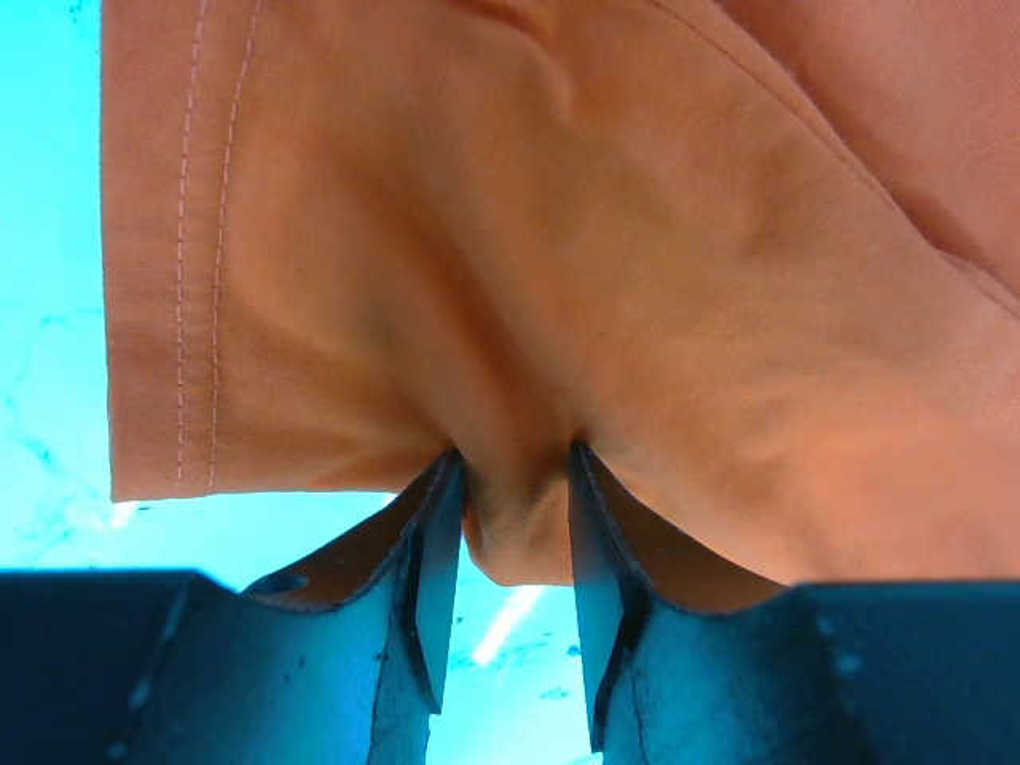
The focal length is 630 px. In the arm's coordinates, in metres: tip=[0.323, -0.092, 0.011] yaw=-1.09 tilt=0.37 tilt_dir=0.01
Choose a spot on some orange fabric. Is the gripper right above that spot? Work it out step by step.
Orange fabric: pixel (695, 238)
Going straight down, the gripper lands at: (511, 463)
Error right in the image ≈ 0.037 m
Error up in the image ≈ 0.054 m
Image right, in the arm's axes = (cos(yaw), sin(yaw)) = (cos(-1.09), sin(-1.09)) = (0.462, -0.887)
Image up, in the arm's axes = (-sin(yaw), cos(yaw)) = (0.887, 0.462)
Move = error right × image right + error up × image up = 0.037 × (0.462, -0.887) + 0.054 × (0.887, 0.462) = (0.065, -0.008) m
New position = tip + move = (0.323, -0.092) + (0.065, -0.008) = (0.388, -0.100) m
Distance to move = √(0.065² + (-0.008)²) = 0.065 m
Lined up (within 0.02 m)? 0.065 ≥ 0.02, so no
